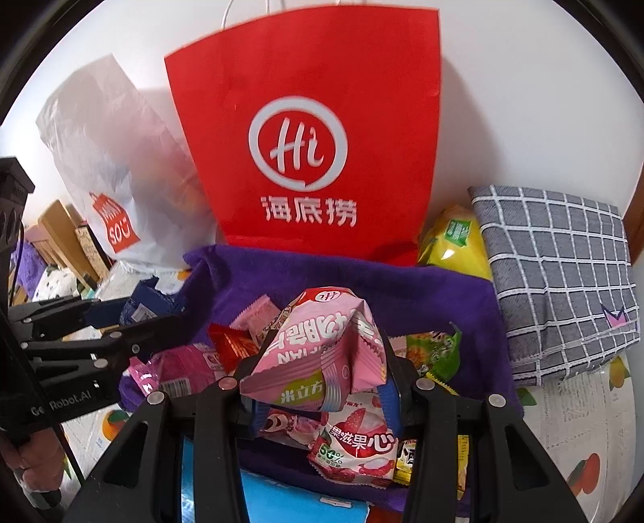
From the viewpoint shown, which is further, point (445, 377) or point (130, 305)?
point (445, 377)

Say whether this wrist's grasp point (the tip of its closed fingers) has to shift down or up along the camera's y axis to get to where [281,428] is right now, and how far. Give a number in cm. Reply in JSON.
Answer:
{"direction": "down", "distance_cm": 8.0}

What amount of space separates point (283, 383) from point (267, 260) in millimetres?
214

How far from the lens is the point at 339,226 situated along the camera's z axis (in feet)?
0.772

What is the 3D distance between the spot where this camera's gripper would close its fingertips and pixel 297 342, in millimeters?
48

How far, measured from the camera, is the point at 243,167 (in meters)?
0.206

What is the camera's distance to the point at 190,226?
275 mm

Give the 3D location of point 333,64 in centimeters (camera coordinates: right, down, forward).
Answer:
(0.4, -14.4, 12.6)

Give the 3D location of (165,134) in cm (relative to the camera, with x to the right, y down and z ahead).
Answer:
(-19.8, -17.0, 22.0)

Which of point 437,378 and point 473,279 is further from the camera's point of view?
point 473,279

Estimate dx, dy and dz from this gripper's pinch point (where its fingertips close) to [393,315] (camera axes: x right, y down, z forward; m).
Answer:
(0.065, 0.006, 0.113)

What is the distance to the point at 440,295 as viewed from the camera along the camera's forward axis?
23.6cm

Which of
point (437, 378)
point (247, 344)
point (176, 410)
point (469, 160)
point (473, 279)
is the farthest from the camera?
point (469, 160)

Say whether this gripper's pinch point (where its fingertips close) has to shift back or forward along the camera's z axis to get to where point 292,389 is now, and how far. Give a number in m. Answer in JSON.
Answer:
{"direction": "back", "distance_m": 0.051}

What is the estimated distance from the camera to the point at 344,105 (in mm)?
149

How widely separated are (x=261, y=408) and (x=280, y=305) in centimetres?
18.9

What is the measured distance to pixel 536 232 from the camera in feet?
0.715

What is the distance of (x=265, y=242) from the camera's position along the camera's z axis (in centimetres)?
27.5

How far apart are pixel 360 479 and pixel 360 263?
19.9 centimetres

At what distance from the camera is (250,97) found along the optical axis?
0.152 meters

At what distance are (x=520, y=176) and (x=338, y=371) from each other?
1.112 ft

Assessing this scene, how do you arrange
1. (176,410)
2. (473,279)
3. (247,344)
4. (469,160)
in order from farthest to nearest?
(469,160)
(473,279)
(247,344)
(176,410)

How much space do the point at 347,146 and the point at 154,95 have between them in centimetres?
32.4

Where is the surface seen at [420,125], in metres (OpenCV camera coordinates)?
(0.069, -0.109, 0.150)

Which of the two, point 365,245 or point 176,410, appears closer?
point 176,410

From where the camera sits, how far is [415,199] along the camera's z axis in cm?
19.9

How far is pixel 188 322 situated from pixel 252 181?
6.46 inches
